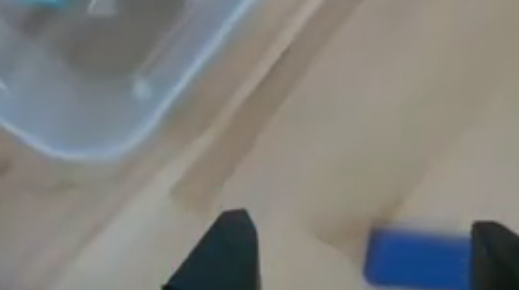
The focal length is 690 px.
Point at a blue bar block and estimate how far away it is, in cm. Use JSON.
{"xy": [416, 259], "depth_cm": 31.0}
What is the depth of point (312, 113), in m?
0.298
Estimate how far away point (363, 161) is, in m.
0.309
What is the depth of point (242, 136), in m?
0.292
